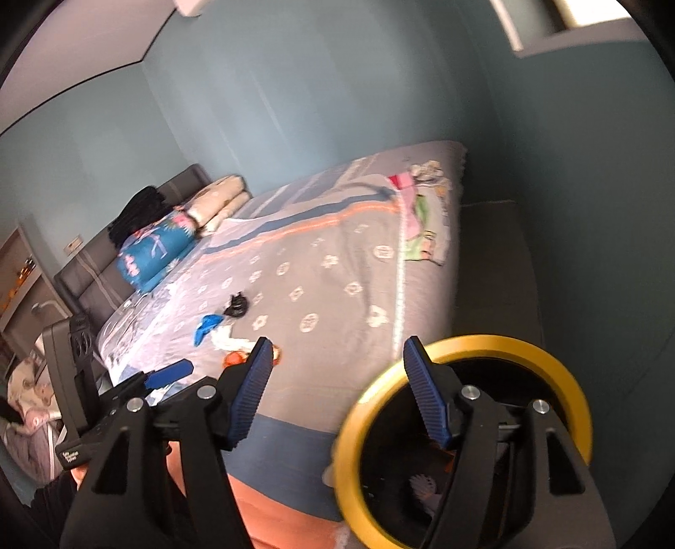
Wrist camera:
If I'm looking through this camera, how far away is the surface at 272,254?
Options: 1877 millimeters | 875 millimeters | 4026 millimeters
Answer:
875 millimeters
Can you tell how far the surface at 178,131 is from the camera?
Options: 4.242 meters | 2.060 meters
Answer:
2.060 meters
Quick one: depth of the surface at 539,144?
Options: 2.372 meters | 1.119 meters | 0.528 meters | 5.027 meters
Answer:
0.528 meters
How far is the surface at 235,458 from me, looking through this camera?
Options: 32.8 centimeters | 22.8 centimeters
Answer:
32.8 centimeters
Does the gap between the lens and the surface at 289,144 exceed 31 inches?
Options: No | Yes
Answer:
Yes
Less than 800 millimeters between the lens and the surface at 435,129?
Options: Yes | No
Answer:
No
